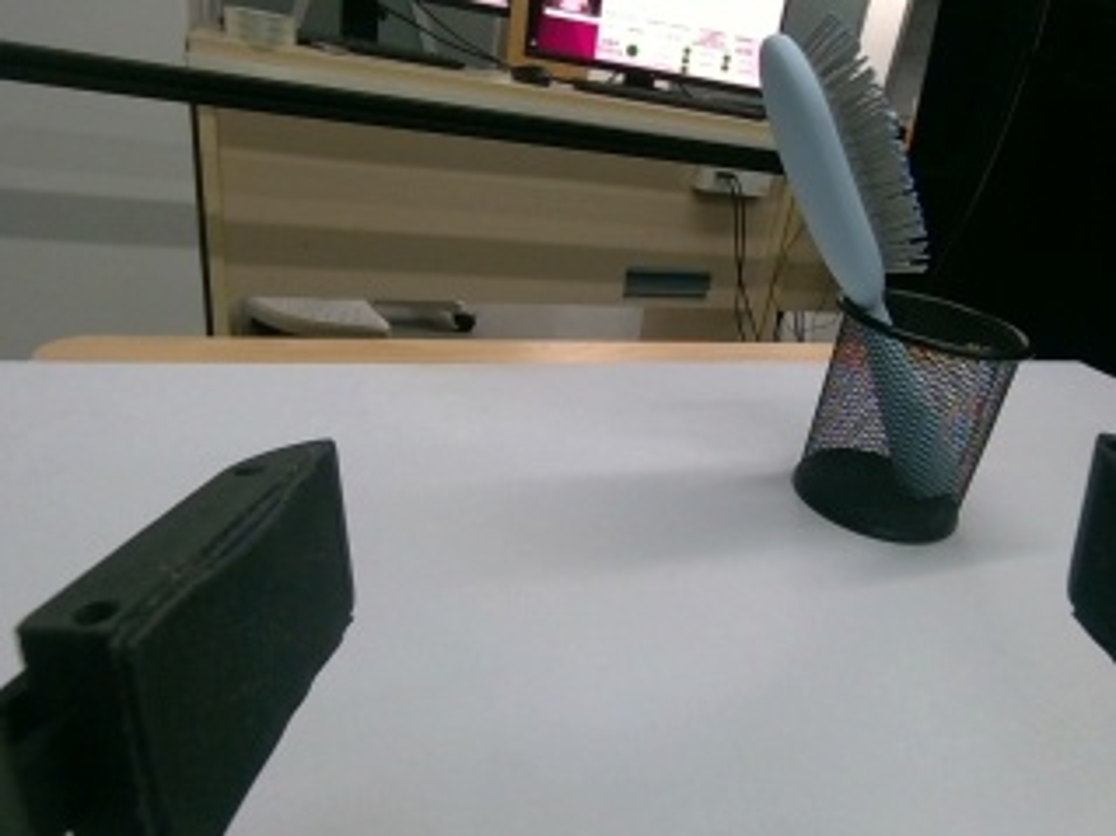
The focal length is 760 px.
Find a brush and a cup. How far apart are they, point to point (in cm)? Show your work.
Brush: at (834, 117), depth ≈ 29.1 cm
Cup: at (921, 372), depth ≈ 31.9 cm
Difference in the image plane ≈ 10.6 cm
Depth difference = 31.9 − 29.1 = 2.8 cm
Straight-line distance = √(difference in the image plane² + depth difference²) = √(10.6² + 2.8²) = 11.0 cm
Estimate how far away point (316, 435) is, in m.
0.357
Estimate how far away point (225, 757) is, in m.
0.066
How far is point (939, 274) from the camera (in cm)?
150.5
